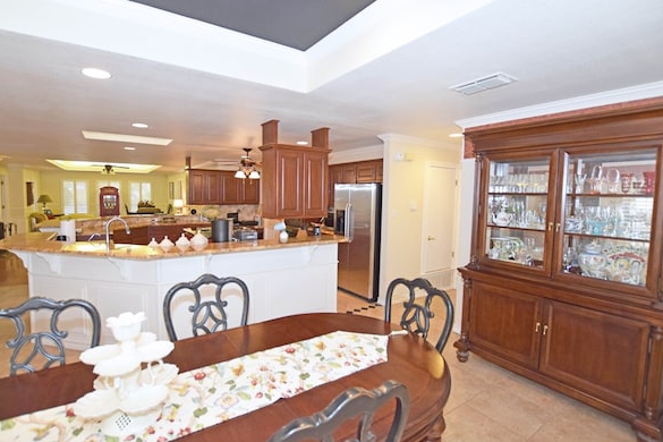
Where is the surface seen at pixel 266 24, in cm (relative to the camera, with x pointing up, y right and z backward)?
(122, -40, -195)

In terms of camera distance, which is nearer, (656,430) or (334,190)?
(656,430)

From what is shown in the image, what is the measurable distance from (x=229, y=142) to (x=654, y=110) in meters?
4.56

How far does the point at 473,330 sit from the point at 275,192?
2.35 metres

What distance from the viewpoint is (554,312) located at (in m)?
2.58

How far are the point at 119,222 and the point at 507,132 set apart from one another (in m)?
6.70

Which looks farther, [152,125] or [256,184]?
[256,184]

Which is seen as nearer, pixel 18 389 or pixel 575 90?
pixel 18 389

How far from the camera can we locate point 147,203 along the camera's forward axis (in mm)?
10992

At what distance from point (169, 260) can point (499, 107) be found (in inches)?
128

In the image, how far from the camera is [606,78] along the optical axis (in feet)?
7.40

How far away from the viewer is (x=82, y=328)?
10.3ft

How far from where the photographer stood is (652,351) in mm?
2147

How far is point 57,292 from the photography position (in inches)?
123

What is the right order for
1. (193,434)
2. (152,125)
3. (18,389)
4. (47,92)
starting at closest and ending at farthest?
(193,434) → (18,389) → (47,92) → (152,125)

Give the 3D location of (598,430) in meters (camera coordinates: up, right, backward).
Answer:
(-1.41, 1.80, -2.29)

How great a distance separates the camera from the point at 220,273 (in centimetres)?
306

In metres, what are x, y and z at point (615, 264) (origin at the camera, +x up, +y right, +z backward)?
(-0.32, 2.09, -2.47)

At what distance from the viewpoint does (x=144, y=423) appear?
3.44 feet

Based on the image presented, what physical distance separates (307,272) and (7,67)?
9.44ft

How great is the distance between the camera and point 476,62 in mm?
1960

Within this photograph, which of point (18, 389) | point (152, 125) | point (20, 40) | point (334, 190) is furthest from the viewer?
point (334, 190)

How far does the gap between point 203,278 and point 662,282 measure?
2.87 m
